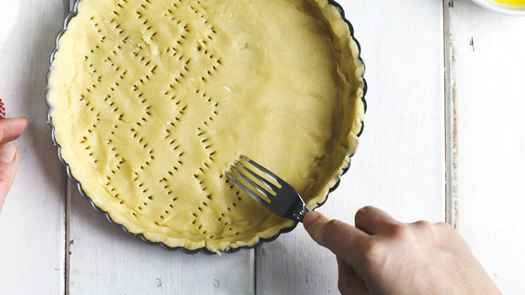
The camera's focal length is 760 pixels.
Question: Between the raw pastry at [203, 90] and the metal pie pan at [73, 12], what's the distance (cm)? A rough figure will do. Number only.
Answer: 12

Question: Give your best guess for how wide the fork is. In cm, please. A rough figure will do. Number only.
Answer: 2

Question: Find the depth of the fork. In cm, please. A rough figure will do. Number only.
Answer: 57

